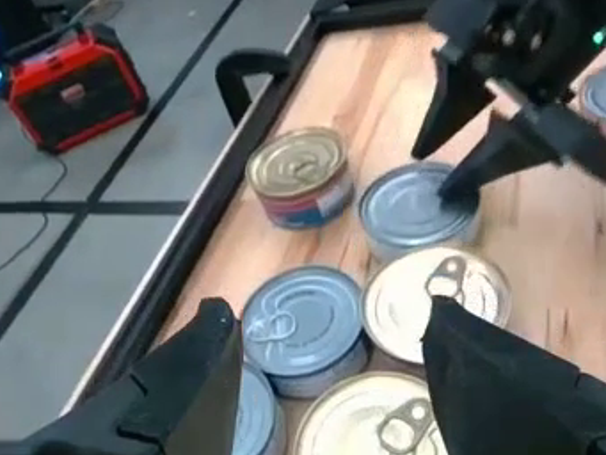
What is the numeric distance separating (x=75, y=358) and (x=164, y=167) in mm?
850

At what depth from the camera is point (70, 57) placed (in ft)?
7.616

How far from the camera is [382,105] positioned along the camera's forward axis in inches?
22.73

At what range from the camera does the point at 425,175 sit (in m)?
0.440

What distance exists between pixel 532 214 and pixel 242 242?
0.752 feet

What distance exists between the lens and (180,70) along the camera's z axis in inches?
110.35

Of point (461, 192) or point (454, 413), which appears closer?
point (454, 413)

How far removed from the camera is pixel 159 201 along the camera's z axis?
6.780 feet

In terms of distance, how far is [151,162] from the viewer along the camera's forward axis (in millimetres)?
2271

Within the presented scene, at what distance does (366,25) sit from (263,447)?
538 millimetres

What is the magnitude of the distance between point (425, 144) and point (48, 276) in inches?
71.21

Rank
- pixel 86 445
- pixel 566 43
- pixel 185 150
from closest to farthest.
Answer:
1. pixel 86 445
2. pixel 566 43
3. pixel 185 150

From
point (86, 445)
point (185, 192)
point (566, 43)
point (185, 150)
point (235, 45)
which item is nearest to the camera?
point (86, 445)

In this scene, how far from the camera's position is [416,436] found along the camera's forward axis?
0.290m

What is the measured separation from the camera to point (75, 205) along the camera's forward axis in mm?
2212

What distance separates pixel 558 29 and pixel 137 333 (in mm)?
351

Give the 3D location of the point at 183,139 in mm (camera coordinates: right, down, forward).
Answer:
(-487, -358, 2326)

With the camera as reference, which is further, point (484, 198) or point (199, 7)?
point (199, 7)

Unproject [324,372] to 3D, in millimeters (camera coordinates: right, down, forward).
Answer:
(12, 87, 346)

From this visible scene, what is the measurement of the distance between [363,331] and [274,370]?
2.35 inches

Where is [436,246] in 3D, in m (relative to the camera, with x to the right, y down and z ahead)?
(0.090, 0.013, 0.397)

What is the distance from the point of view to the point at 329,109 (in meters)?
0.601
